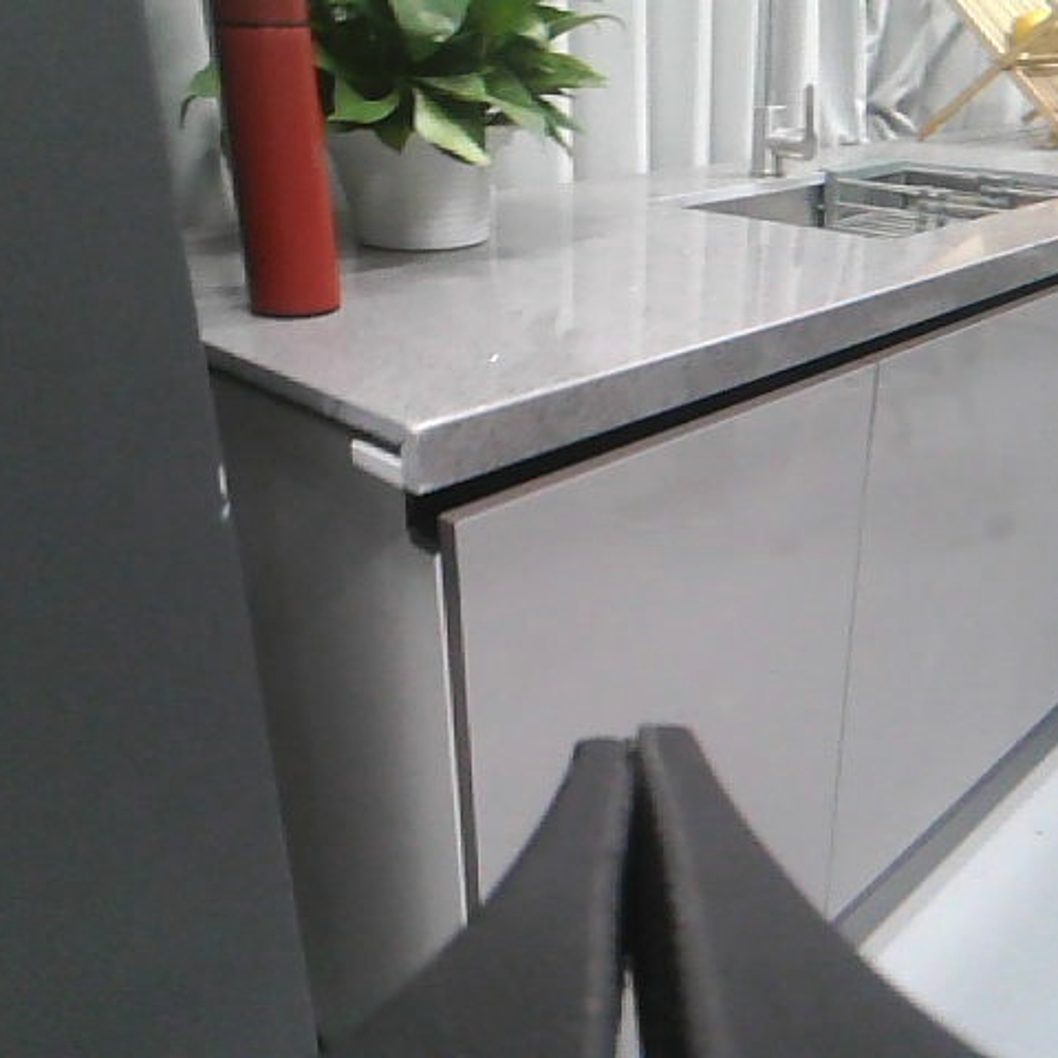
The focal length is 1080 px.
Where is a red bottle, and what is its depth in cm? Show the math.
Location: (278, 153)
Opposite edges: (229, 163), (325, 150)
Apparent span = sqrt((325 - 229)**2 + (163 - 150)**2) = 97 px
True span ~ 7.0 cm
Distance from the camera = focal length * true span / apparent span = 1080 * 7.0 / 97 = 77.9 cm
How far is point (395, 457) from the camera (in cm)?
67.9
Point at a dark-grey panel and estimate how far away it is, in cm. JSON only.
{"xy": [54, 552], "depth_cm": 45.8}
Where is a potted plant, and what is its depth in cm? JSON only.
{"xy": [419, 87], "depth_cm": 96.5}
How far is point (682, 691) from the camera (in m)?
0.925
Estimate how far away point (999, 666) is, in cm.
150.8
